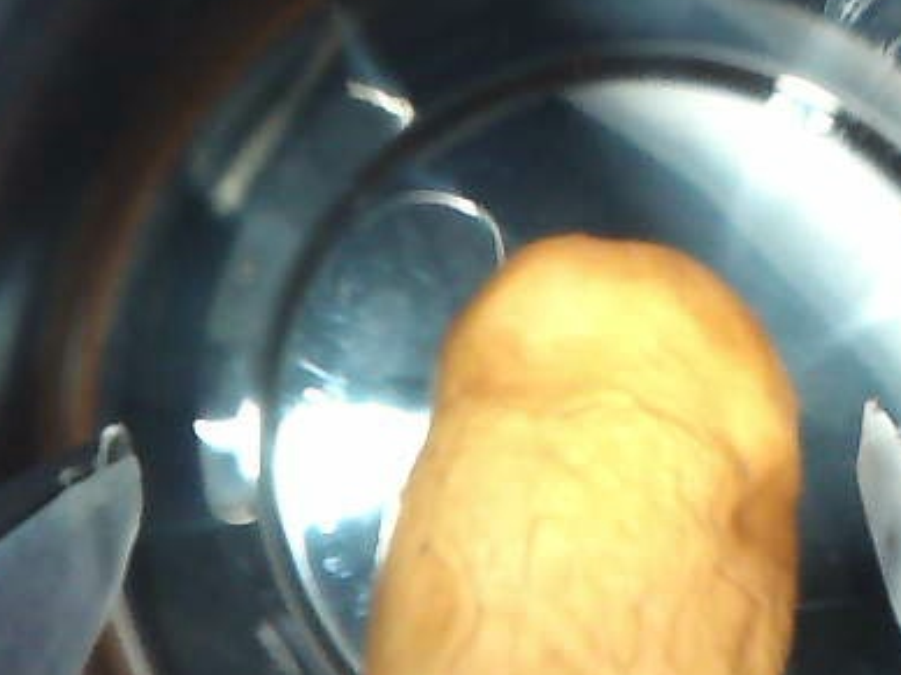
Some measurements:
<question>how much do we shift the wrist sideways to center the fingers on the potato located at (586, 585)</question>
<answer>Right 0.8 centimeters</answer>
